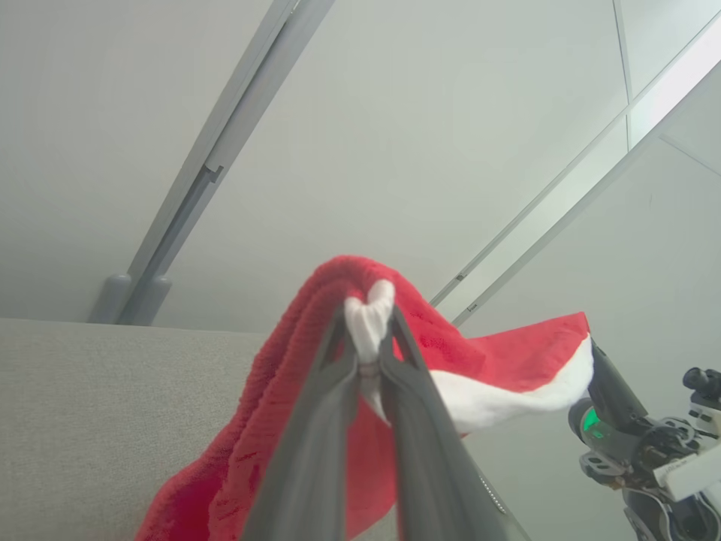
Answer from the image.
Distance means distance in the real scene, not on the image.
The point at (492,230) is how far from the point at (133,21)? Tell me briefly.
They're about 1046 millimeters apart.
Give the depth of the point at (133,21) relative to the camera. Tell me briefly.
419 millimeters or so.
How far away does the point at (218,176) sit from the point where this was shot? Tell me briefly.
Somewhere near 634 millimeters.
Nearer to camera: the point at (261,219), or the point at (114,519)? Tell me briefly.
The point at (114,519).
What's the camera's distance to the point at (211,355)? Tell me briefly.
That's 492 millimeters.
